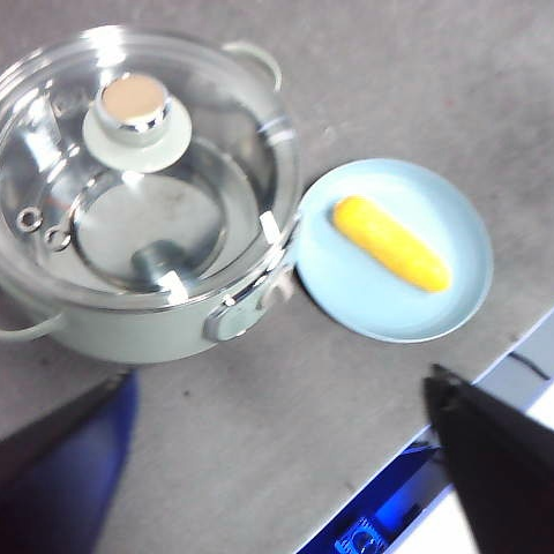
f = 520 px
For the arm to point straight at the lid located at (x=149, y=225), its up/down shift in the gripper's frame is 48 mm down.
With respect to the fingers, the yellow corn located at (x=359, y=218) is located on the right.
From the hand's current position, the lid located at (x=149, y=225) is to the left.
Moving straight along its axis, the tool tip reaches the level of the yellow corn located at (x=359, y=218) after 382 mm.
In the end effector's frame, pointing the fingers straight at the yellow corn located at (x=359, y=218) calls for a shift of 75 mm to the right and 52 mm down.
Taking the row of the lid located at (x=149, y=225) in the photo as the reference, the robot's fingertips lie below it.
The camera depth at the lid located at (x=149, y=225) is 466 mm.
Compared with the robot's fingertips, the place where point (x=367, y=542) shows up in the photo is lower.
